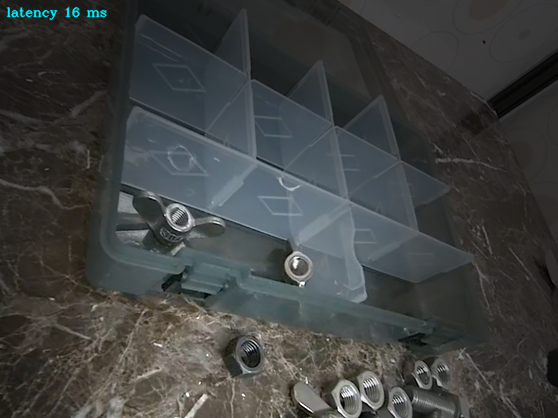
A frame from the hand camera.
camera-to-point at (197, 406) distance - 217 mm.
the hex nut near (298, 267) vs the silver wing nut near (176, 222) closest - The silver wing nut.
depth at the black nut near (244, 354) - 245 mm.
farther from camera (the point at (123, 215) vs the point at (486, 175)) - The point at (486, 175).
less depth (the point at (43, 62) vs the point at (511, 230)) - The point at (43, 62).
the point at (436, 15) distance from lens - 714 mm.
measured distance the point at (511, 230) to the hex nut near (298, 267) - 450 mm.
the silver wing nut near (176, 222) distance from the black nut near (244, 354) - 81 mm.
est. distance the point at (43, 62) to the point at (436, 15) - 621 mm.
